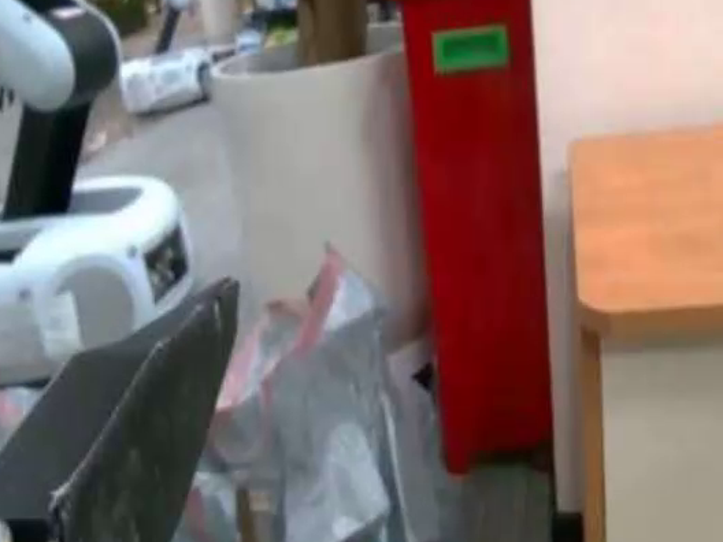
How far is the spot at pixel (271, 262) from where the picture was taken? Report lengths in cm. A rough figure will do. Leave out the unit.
111

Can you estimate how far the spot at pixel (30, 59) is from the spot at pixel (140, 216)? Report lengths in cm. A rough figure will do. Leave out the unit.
33

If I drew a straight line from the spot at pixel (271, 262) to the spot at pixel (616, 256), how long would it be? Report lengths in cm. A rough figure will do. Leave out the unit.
73

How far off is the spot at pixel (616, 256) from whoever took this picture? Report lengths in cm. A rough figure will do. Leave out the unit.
46

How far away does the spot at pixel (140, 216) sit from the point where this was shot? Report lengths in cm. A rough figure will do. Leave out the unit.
166

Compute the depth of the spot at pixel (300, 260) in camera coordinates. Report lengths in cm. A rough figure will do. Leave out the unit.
108

